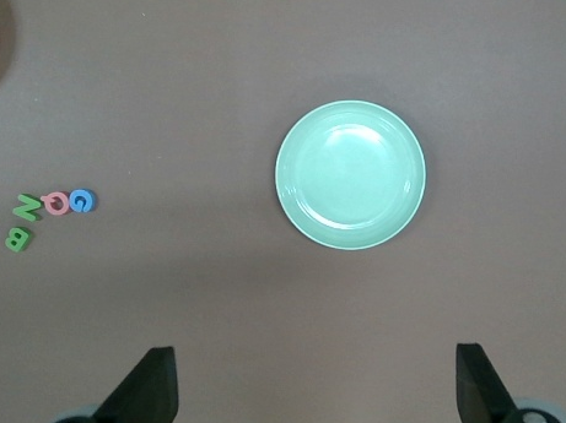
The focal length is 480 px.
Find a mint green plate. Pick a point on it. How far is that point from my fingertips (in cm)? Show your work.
Where the fingertips would meet: pixel (316, 353), depth ≈ 16.4 cm
Mint green plate: pixel (351, 175), depth ≈ 65.0 cm
Ahead = object depth - fingertip depth = 65.0 - 16.4 = 48.6 cm
Right of the fingertips ≈ 1.6 cm
Down from the fingertips ≈ -6.7 cm
Distance = sqrt(ahead^2 + right^2 + down^2) = sqrt(48.6^2 + 1.6^2 + (-6.7)^2) = 49.1 cm
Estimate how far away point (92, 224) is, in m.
0.649
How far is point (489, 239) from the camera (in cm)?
66.5
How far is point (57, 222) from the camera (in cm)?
64.7
